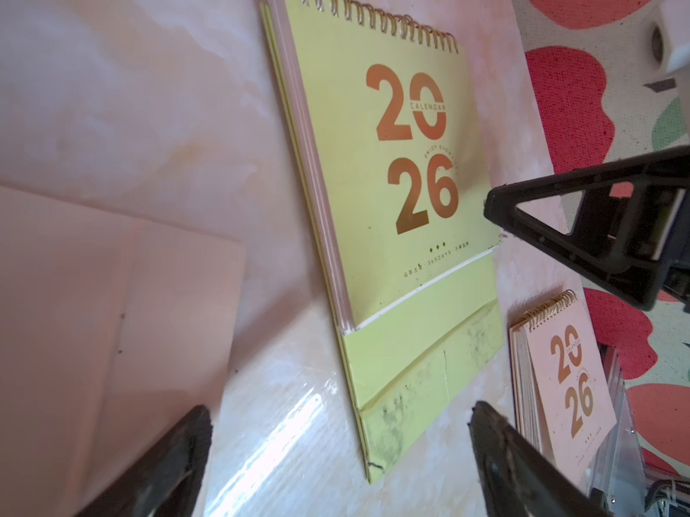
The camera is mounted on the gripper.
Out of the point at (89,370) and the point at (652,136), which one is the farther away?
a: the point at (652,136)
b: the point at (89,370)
a: the point at (652,136)
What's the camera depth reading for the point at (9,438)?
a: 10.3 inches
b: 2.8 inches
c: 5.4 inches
b: 2.8 inches
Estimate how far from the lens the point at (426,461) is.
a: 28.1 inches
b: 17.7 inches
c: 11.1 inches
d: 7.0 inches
d: 7.0 inches
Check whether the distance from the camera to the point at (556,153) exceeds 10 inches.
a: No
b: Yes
b: Yes
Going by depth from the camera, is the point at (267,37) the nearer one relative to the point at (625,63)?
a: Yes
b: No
a: Yes
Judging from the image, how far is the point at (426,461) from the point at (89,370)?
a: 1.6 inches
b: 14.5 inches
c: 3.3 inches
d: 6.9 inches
d: 6.9 inches
